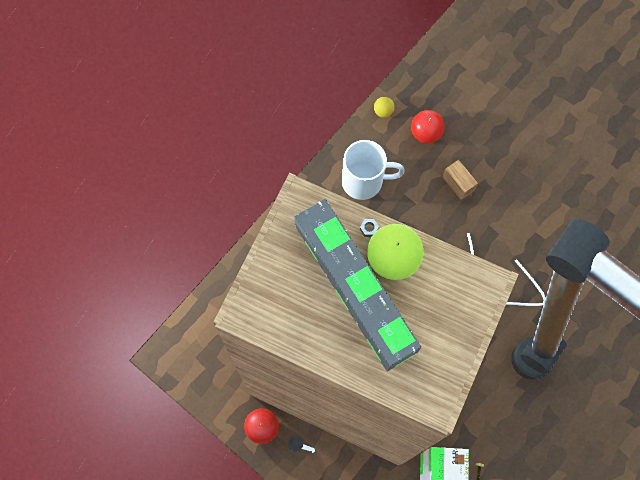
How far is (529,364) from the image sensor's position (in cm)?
161.9

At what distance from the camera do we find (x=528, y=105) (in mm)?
1845

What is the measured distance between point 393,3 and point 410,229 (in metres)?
1.96

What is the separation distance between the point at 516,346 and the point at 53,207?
1536 millimetres

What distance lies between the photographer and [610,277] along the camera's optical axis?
1.16 meters

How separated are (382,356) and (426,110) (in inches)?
33.42

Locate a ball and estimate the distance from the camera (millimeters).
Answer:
(384, 107), 1801 millimeters

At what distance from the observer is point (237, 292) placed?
3.604 ft

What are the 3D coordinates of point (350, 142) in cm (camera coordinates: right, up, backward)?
(5.9, 18.9, -182.0)

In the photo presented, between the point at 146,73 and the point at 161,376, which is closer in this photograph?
the point at 161,376

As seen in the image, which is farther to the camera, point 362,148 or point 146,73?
point 146,73

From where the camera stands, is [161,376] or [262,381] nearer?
[262,381]

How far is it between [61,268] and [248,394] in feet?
3.79

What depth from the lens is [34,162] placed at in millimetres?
2737

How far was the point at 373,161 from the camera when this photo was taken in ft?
5.84

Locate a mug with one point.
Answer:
[366,166]

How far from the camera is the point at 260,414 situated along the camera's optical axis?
1.62 metres

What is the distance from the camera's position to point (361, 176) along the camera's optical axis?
1.80 m

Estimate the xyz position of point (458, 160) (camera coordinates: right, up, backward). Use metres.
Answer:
(0.260, 0.149, -1.765)
